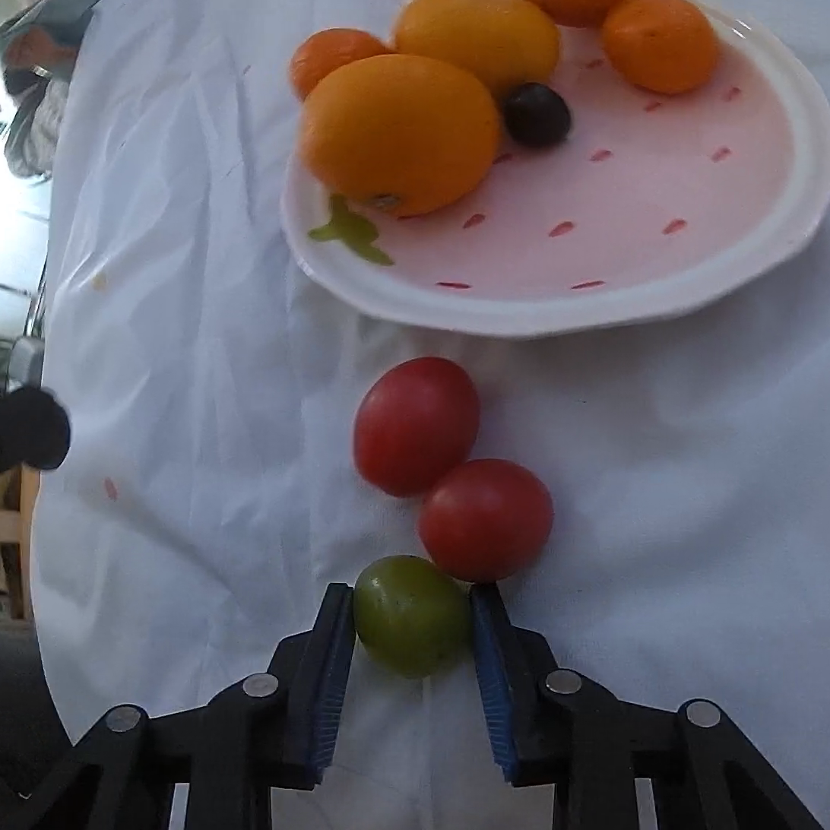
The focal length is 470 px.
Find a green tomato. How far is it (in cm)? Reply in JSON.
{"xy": [411, 612], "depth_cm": 10.8}
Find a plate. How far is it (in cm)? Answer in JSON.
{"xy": [664, 204], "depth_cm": 10.9}
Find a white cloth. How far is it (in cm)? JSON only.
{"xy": [795, 489], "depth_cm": 8.0}
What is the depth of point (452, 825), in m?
0.103
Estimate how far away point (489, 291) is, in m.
0.120
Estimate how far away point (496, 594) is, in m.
0.110
